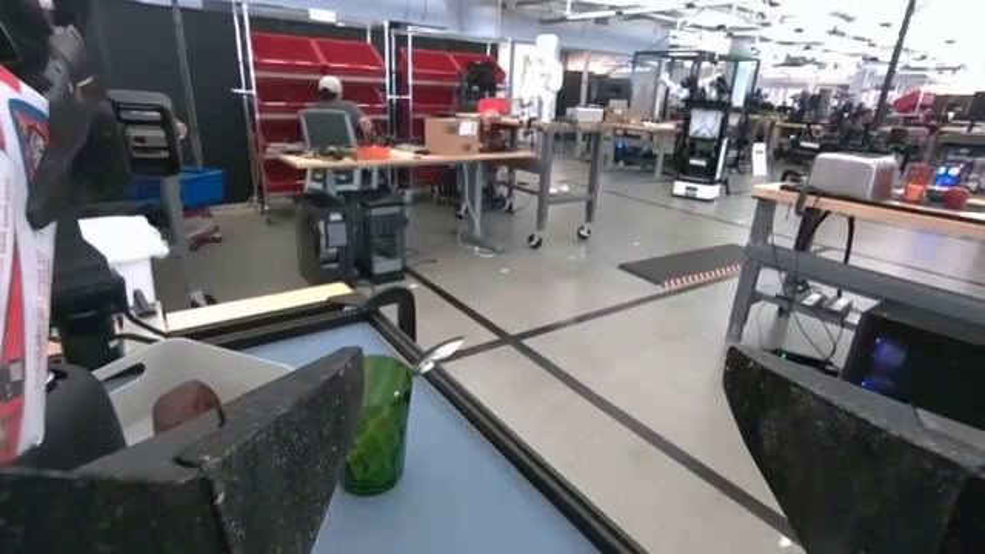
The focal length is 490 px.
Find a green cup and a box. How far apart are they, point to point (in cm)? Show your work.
Green cup: pixel (374, 460), depth ≈ 45.2 cm
Box: pixel (450, 133), depth ≈ 329.5 cm
Difference across the image ≈ 116.0 cm
Depth difference = 329.5 − 45.2 = 284.3 cm
Total distance = √(difference across the image² + depth difference²) = √(116.0² + 284.3²) = 307.1 cm
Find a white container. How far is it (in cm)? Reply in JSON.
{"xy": [179, 360], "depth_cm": 55.4}
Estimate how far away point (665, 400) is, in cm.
201.4
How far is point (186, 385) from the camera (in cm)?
50.6
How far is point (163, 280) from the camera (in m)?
2.86
